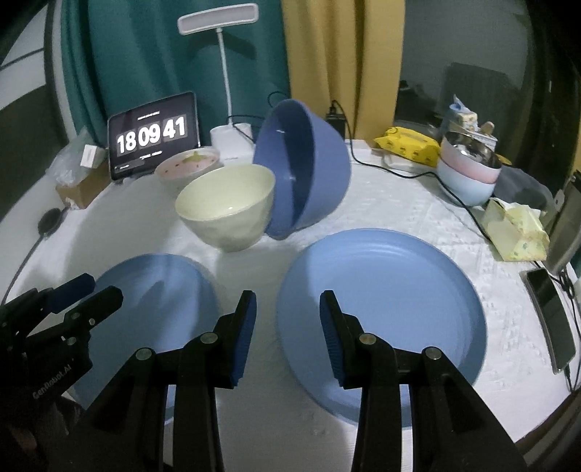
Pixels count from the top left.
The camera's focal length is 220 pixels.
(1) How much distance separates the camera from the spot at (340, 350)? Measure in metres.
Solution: ~0.075 metres
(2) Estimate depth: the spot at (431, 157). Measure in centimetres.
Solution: ~35.8 centimetres
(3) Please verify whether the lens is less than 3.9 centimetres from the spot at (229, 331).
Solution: No
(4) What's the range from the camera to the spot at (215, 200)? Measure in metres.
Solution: ~0.291 metres
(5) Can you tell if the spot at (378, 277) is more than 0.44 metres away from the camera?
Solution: No
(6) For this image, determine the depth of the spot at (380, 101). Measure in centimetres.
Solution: ~38.5 centimetres
